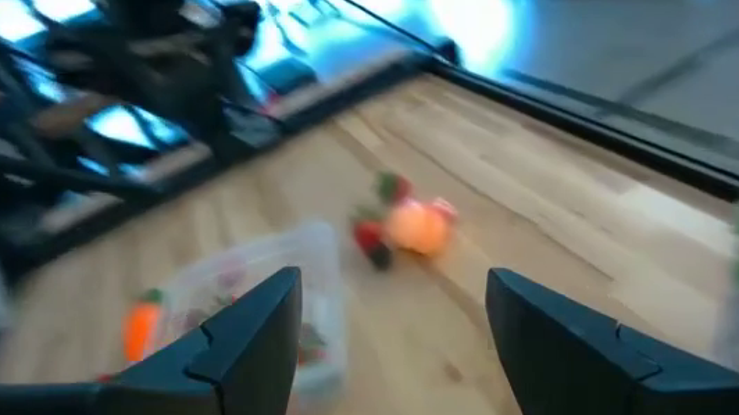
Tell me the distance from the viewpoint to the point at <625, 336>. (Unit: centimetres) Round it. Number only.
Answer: 7
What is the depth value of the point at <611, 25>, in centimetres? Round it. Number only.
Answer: 293
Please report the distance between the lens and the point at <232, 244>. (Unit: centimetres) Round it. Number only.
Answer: 58
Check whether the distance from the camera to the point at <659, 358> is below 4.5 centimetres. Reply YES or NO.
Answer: NO
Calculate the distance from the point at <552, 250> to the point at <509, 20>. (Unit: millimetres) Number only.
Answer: 3587
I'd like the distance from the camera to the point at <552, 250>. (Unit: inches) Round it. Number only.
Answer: 16
